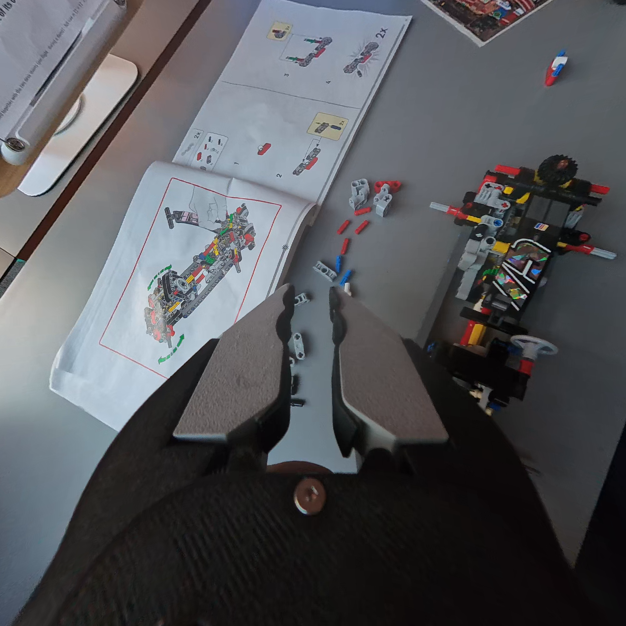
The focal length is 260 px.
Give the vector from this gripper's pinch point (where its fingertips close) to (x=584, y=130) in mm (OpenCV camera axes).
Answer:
(242, -148, 82)

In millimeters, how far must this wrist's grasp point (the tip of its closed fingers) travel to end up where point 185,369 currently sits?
87

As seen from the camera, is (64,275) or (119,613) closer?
(119,613)

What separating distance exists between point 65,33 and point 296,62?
23.2 centimetres

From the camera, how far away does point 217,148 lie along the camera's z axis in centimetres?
29.6

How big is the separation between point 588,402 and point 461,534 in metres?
0.227

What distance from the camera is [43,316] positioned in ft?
0.957

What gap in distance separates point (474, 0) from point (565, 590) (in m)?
0.476

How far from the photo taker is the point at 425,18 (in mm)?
293

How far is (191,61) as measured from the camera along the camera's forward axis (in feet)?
1.126

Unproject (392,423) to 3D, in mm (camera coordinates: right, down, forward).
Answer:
(20, 28, 67)

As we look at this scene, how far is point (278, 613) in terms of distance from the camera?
1.48 inches

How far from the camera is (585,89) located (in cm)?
24.3

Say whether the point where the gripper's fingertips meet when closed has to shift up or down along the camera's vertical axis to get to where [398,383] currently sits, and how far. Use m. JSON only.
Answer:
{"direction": "down", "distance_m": 0.036}

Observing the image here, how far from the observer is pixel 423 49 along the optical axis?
11.18 inches

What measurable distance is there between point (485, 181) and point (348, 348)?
22.0cm

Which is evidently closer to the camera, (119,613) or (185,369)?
(119,613)

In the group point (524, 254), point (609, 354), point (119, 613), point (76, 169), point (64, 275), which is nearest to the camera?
point (119, 613)

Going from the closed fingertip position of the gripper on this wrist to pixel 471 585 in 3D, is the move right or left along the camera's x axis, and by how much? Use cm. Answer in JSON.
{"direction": "right", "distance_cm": 2.4}

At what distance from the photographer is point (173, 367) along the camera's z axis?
242mm

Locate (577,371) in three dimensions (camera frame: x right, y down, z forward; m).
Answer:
(0.197, 0.044, 0.195)

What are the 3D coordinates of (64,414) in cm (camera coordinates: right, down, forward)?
(-24.7, 10.0, 26.0)

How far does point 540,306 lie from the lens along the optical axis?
0.209 m

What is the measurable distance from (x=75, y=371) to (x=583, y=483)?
434 millimetres

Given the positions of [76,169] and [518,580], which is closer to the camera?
[518,580]

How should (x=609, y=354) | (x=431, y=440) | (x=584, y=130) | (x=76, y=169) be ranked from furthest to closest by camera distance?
(x=76, y=169), (x=584, y=130), (x=609, y=354), (x=431, y=440)

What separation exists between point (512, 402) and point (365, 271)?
153mm
